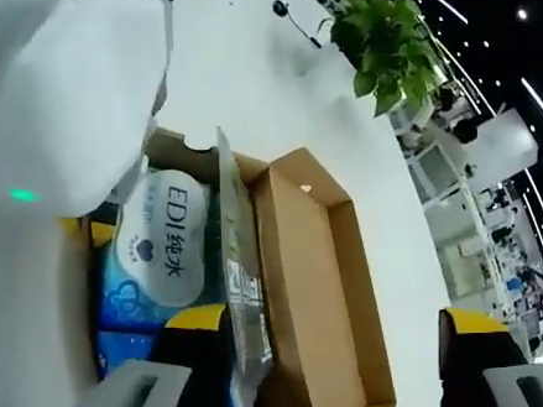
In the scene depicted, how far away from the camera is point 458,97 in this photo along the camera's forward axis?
4158mm

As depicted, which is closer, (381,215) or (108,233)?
(108,233)

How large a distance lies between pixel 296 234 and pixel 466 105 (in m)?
5.949

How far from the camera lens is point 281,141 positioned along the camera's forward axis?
44.3 centimetres

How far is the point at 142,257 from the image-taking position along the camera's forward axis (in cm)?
16.9

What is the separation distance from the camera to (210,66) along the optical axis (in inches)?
15.75

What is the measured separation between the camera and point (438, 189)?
1977mm

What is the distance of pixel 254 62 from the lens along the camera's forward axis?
1.621 ft

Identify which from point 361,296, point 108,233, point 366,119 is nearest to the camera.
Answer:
point 108,233

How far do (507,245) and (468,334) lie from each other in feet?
18.745

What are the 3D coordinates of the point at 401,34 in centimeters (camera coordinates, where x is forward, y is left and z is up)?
(44.8, -27.6, 39.1)

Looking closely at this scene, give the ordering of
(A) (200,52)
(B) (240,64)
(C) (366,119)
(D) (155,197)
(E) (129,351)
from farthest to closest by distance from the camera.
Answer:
(C) (366,119) → (B) (240,64) → (A) (200,52) → (D) (155,197) → (E) (129,351)

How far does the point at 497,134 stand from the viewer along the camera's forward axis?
3734 millimetres

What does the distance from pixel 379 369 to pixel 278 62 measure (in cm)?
64.4

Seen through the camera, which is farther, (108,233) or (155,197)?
(155,197)

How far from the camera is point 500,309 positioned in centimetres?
171.3

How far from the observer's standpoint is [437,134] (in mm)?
1896

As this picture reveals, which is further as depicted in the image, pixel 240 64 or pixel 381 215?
pixel 381 215

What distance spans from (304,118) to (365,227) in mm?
265

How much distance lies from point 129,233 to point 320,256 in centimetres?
21.0

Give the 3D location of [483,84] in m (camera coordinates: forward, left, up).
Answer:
(3.802, -4.411, 2.603)

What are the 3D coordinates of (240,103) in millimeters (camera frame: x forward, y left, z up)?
(413, 57, 165)

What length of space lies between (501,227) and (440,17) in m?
4.788
